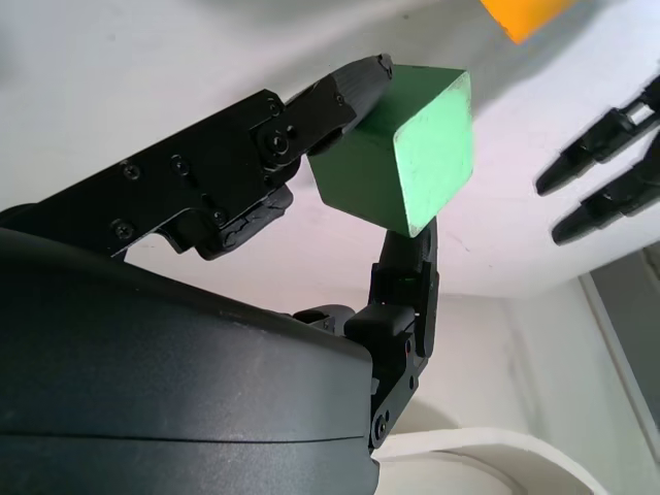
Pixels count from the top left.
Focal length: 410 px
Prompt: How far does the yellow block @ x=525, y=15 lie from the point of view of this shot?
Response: 7.3 inches

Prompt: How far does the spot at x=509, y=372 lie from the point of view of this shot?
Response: 32.4 inches

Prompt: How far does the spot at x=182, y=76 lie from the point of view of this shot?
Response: 12.3 inches

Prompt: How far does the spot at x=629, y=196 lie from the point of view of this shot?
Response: 11.2 inches

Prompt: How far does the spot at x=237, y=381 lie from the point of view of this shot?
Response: 2.6 inches

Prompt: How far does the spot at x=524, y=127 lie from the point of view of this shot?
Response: 16.0 inches

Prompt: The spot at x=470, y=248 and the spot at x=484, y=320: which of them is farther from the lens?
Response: the spot at x=484, y=320

